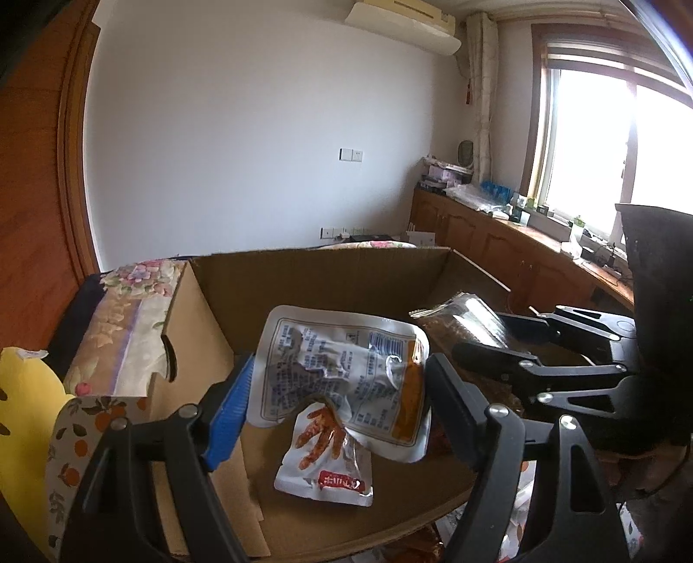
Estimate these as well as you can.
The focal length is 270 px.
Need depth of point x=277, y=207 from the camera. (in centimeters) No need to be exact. 173 centimeters
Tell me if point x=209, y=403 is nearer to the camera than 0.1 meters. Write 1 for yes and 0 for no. 1
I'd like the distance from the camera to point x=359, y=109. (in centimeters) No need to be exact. 155 centimeters
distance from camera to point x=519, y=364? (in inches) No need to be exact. 4 inches
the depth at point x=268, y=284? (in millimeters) 251 millimeters
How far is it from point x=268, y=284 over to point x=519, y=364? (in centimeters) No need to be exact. 22 centimeters
